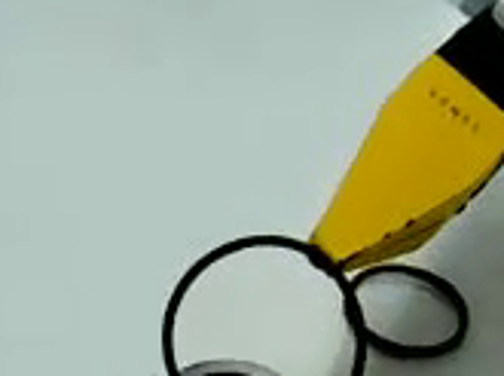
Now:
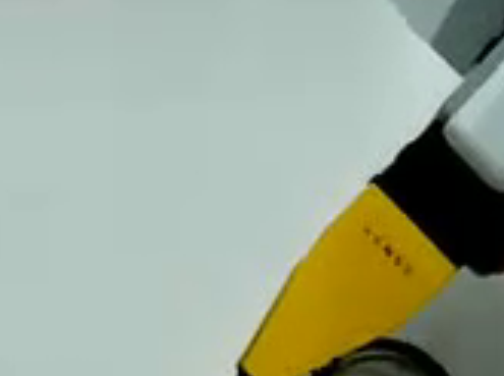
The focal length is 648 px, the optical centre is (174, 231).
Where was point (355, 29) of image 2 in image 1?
[376, 8]
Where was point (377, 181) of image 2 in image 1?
moved
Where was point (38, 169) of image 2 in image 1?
[80, 122]
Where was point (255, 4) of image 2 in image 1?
out of view
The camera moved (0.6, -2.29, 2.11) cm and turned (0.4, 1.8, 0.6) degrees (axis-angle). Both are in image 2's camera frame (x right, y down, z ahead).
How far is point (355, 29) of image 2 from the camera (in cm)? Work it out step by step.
Same point in image 1: (376, 8)
Lens distortion: too large to triangulate
Depth ≈ 50.2 cm
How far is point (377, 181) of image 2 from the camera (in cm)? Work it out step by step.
Same point in image 1: it moved, so can't triangulate
Depth ≈ 13.8 cm
